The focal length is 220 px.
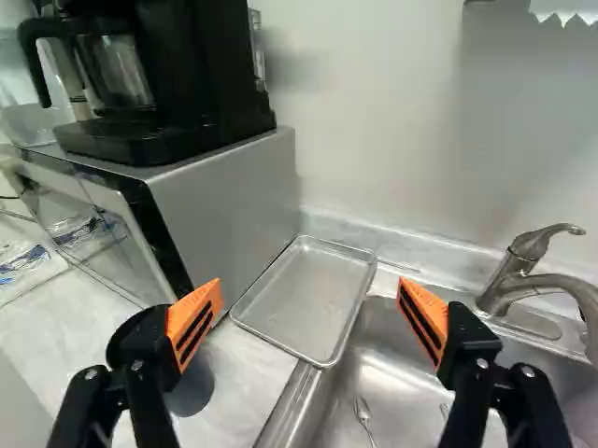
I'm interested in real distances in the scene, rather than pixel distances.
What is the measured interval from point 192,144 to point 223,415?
1.300ft

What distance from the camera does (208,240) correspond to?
34.6cm

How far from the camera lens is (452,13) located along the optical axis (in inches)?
13.07

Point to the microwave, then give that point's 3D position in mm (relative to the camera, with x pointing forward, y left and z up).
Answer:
[237, 201], at (382, 118, 56)

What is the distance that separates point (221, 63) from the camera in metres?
0.293

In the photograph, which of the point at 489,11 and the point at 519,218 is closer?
the point at 489,11

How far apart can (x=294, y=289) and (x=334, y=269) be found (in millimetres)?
116

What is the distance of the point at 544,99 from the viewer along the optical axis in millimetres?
338

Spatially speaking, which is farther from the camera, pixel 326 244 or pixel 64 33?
pixel 326 244

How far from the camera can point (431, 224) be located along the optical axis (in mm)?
527

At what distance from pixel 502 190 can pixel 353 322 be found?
39.0 cm

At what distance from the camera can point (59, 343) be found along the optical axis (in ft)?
1.351

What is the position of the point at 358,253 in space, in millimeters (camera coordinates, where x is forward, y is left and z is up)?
(587, -137, -53)

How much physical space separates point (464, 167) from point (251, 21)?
453 millimetres

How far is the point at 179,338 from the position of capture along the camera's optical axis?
0.123 meters

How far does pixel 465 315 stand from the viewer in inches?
4.77

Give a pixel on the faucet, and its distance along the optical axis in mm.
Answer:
(517, 277), 371 mm

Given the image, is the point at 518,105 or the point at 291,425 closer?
the point at 291,425

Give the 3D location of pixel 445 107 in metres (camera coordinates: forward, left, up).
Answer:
(0.402, -0.255, 0.231)
